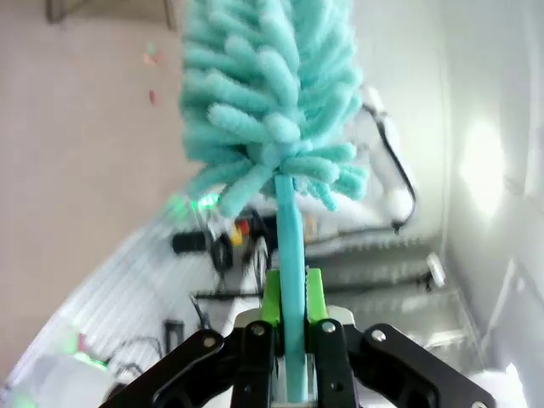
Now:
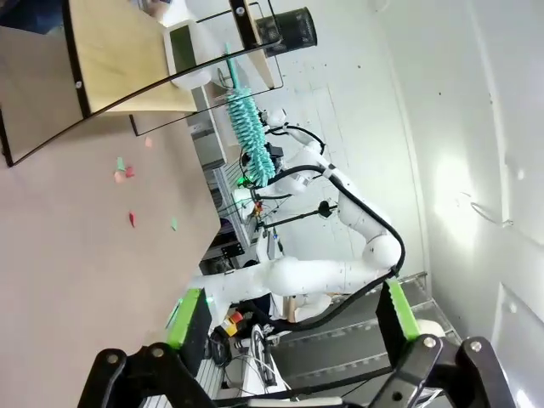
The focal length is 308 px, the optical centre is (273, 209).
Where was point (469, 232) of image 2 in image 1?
[490, 200]
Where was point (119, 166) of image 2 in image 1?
[149, 49]
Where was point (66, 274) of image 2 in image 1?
[81, 122]
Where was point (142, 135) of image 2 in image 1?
[174, 30]
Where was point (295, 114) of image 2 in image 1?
hidden
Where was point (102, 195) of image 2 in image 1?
[127, 68]
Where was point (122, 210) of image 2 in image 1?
[145, 87]
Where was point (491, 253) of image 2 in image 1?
[508, 226]
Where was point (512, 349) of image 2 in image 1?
[510, 329]
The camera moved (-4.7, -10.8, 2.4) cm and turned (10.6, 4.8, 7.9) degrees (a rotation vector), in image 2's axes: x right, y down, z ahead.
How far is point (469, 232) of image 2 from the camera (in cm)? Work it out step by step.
Same point in image 1: (490, 200)
Lens distortion: too large to triangulate
Depth by eye ≈ 251.7 cm
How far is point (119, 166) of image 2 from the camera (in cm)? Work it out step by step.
Same point in image 1: (149, 49)
Lens distortion: too large to triangulate
Depth by eye ≈ 56.5 cm
